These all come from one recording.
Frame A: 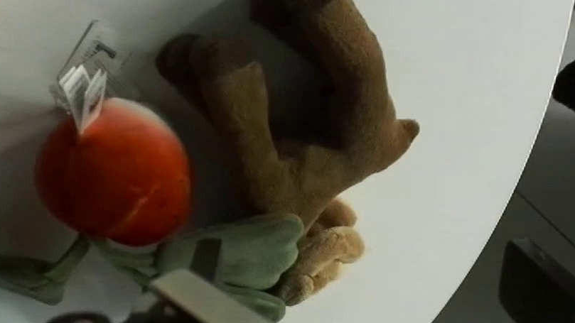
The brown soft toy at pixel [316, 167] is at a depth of 0.279 meters.
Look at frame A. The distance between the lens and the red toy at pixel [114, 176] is 0.239 meters.
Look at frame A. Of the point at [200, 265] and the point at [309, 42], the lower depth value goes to the point at [200, 265].
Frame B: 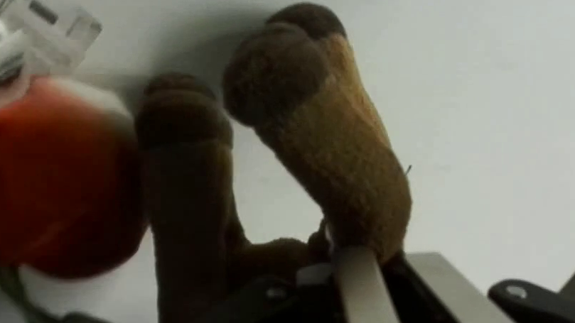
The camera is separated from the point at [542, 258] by 0.294 meters.
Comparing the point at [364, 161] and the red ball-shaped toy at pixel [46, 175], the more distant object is the red ball-shaped toy at pixel [46, 175].
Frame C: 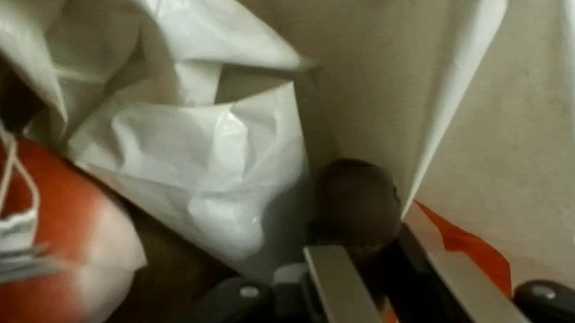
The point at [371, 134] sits 0.144 meters from the camera.
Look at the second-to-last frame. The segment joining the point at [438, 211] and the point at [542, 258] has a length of 0.075 meters.
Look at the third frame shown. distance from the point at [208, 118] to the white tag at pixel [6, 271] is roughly 0.057 meters
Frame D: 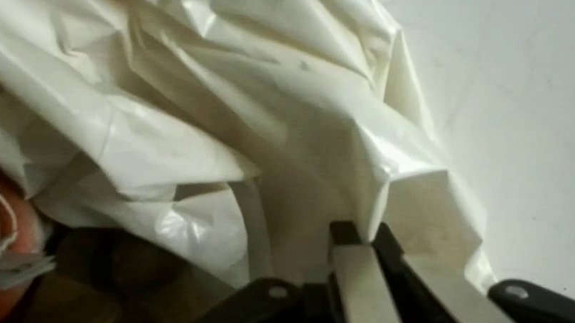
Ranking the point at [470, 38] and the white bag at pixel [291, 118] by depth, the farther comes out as the point at [470, 38].
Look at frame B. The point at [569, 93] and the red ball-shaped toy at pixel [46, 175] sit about 0.224 meters from each other.
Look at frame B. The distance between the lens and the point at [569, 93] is 0.245 meters.
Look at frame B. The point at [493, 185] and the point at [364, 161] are 0.163 meters apart.
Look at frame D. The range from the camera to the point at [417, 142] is 0.144 meters.
